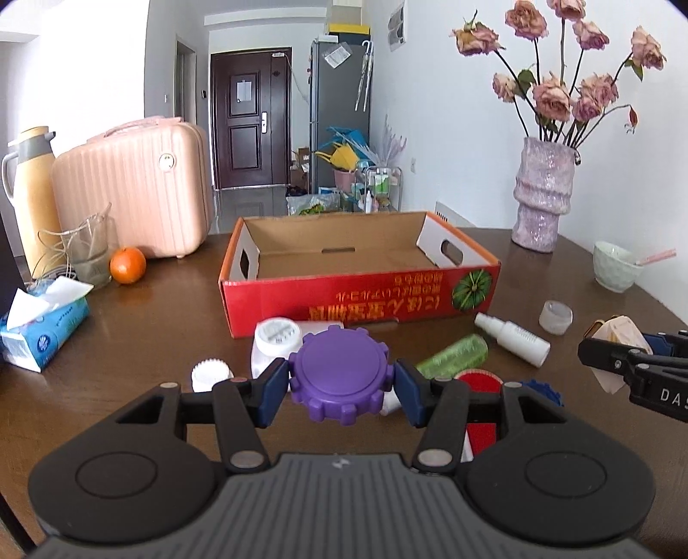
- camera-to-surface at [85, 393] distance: 0.8 feet
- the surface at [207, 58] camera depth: 11.3 feet
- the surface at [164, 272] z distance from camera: 1.6 feet
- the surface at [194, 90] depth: 10.4 feet
